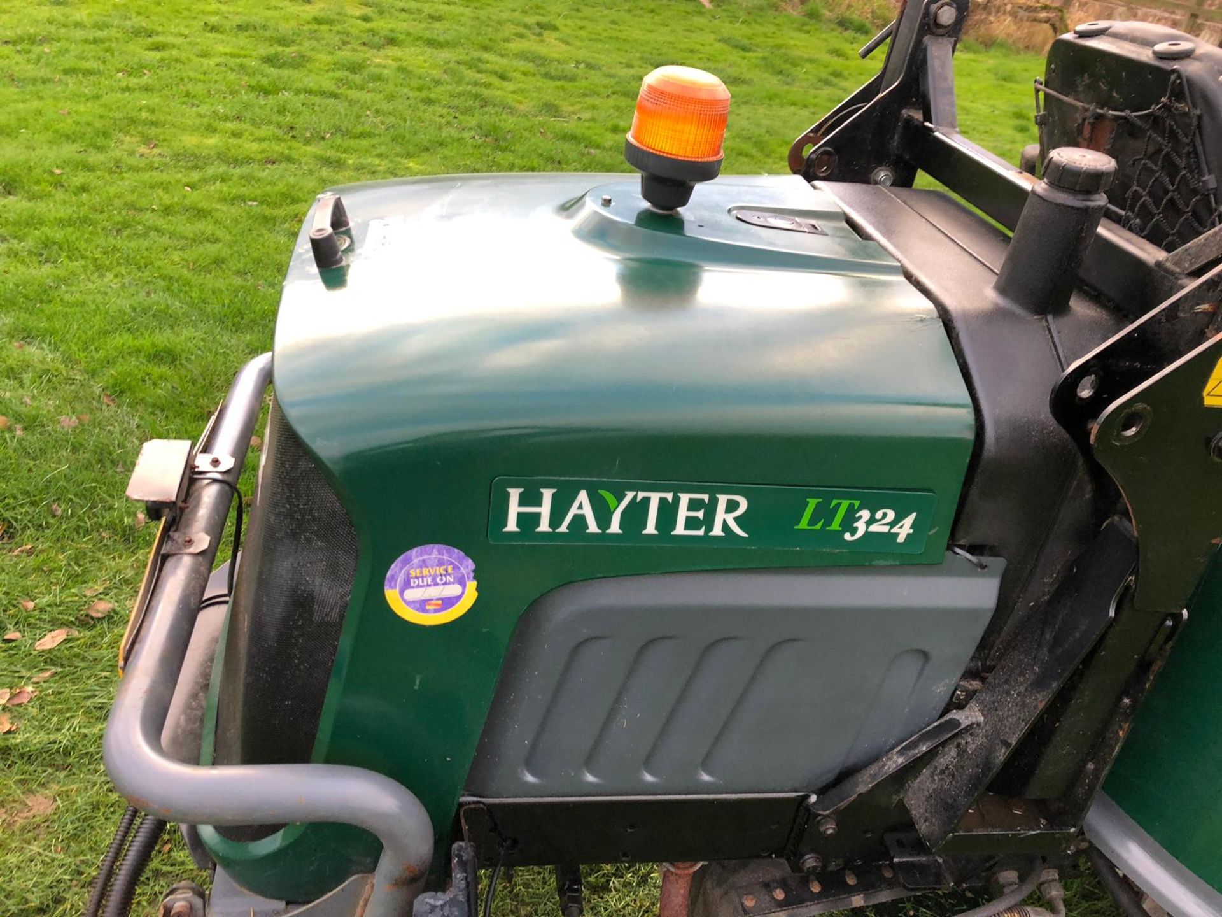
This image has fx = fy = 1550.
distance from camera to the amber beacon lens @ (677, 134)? about 76.1 inches
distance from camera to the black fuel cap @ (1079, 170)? about 70.9 inches
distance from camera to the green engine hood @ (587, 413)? about 69.1 inches
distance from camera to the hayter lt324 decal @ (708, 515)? about 71.0 inches
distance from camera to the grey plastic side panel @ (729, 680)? about 75.3 inches
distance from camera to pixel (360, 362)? about 69.2 inches
